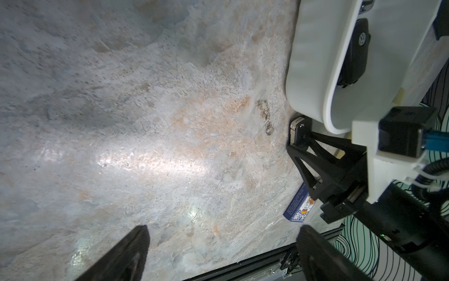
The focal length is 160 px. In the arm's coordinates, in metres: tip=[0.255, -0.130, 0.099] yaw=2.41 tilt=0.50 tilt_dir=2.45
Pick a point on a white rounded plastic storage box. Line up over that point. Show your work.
White rounded plastic storage box: at (400, 20)
Where the gripper would land: (180, 158)
Error right in the image ≈ 0.279 m
Error up in the image ≈ 0.129 m
Image right, in the arm's axes = (cos(yaw), sin(yaw)) = (cos(2.41), sin(2.41)) = (-0.744, 0.668)
Image up, in the arm's axes = (-sin(yaw), cos(yaw)) = (-0.668, -0.744)
Move = error right × image right + error up × image up = 0.279 × (-0.744, 0.668) + 0.129 × (-0.668, -0.744) = (-0.294, 0.090) m
Target = tip + move = (0.255, -0.130) + (-0.294, 0.090) = (-0.039, -0.040) m
Length of the move = √((-0.294)² + 0.090²) = 0.307 m
Lined up before moving (within 0.02 m)? 0.307 ≥ 0.02, so no
